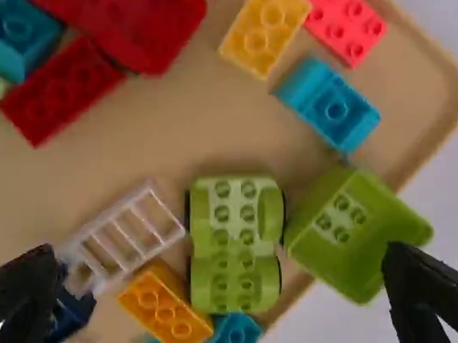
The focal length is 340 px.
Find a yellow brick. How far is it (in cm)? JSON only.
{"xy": [265, 25], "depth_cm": 18.6}
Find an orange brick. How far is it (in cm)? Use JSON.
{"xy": [162, 304], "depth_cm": 21.9}
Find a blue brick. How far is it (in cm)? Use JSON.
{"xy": [330, 105], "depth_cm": 19.8}
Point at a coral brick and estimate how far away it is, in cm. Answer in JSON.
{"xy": [339, 11], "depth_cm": 19.9}
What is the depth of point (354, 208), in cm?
21.1
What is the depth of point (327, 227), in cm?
21.4
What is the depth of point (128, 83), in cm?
21.1
